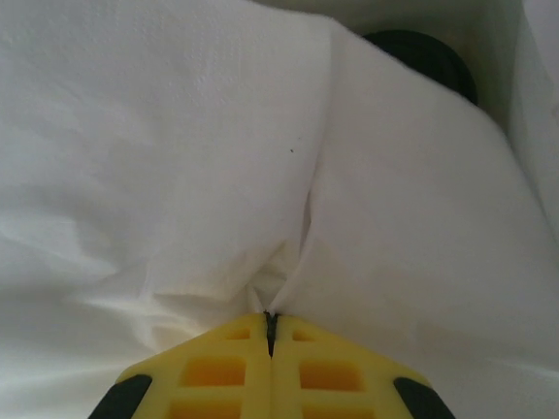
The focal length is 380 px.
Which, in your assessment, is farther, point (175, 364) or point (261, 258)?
point (261, 258)

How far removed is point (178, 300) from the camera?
0.105 m

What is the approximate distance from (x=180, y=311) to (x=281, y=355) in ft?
0.139

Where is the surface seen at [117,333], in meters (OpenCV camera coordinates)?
(-0.048, 0.036, 0.111)

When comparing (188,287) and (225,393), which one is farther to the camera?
(188,287)

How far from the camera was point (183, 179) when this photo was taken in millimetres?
111

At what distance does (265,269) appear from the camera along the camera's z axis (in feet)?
0.346

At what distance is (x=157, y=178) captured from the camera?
4.36 inches

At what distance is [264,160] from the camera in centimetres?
11.0

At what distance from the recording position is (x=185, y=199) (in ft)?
0.364

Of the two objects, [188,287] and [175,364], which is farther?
[188,287]

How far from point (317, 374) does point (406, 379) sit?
0.016 meters

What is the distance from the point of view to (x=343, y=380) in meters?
0.071

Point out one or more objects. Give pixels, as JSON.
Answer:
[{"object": "takeout coffee", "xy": [427, 58]}]

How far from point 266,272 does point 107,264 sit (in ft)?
0.157

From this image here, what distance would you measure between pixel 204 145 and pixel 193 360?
0.061m

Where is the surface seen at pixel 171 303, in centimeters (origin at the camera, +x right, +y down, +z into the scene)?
(-3.0, 2.6, 10.4)

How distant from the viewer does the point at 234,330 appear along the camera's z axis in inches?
3.22
